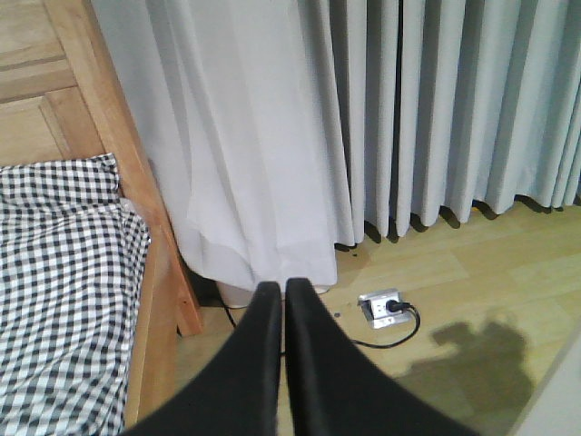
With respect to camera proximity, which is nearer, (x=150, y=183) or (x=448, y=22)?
(x=150, y=183)

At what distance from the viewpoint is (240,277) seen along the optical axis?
1187mm

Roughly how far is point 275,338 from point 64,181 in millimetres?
940

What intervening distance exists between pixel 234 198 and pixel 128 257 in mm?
328

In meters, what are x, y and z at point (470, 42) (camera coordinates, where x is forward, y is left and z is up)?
(1.206, -0.503, 0.416)

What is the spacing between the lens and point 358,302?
1.330 m

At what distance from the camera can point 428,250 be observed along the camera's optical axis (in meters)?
1.477

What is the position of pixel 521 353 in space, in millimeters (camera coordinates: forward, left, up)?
(1111, -587, -380)

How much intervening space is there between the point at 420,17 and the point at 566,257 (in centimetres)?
83.7

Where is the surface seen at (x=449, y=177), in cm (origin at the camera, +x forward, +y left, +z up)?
(146.5, -54.5, 6.8)

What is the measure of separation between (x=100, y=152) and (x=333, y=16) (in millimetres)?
623

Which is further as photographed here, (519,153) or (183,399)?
(519,153)

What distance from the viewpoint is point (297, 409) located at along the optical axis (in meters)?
0.077

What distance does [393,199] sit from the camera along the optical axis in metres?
1.413

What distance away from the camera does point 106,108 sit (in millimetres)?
895

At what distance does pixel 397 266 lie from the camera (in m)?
1.439

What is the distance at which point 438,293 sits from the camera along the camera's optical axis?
1.331m

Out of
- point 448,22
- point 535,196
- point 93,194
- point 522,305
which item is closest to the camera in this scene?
point 93,194

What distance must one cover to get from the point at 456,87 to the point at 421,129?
0.486ft

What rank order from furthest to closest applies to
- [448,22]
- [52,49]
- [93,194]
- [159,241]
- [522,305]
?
[522,305], [448,22], [159,241], [93,194], [52,49]

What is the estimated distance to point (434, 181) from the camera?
1394 millimetres

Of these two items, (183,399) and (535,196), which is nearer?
(183,399)

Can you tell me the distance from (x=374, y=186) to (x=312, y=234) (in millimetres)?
339
